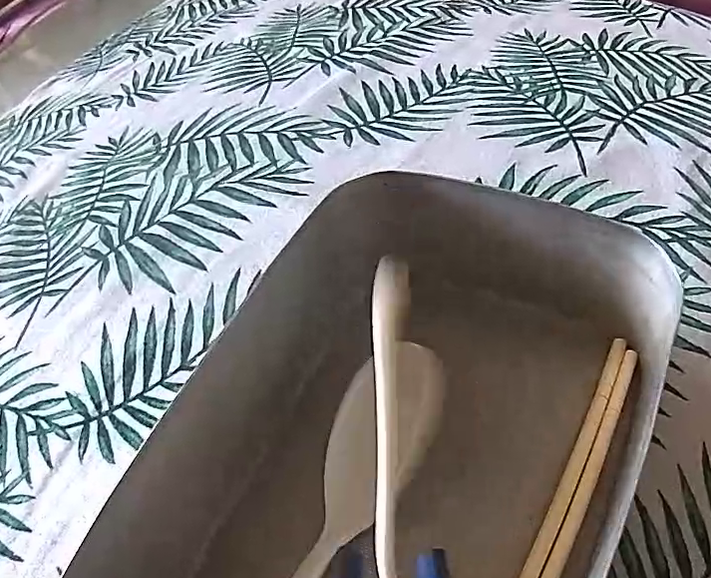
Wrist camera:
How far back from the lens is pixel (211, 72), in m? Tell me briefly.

From the viewpoint of this photo, pixel (211, 72) is 0.433 m away.

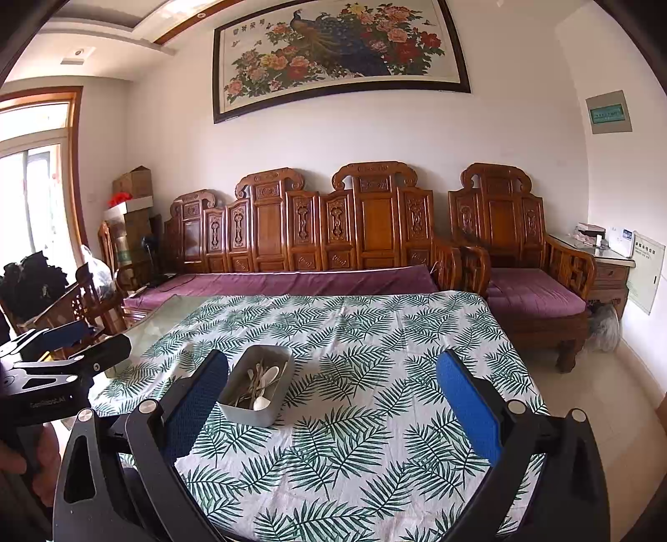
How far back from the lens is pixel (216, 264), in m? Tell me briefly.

From the viewpoint of this photo, pixel (216, 264) is 1.769 m away.

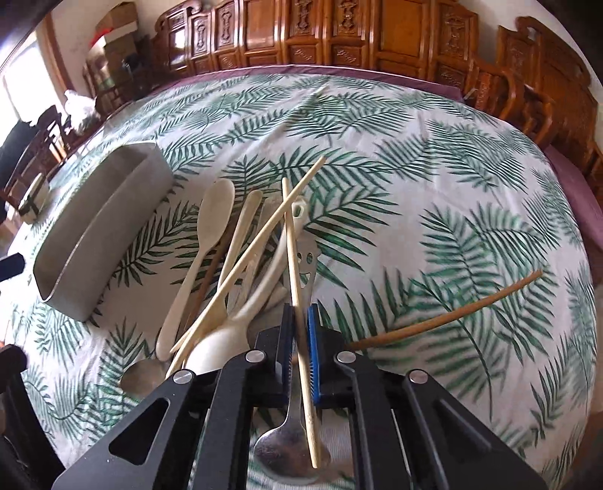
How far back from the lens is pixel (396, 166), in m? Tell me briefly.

From the viewpoint of this photo, pixel (396, 166) is 0.214 m away.

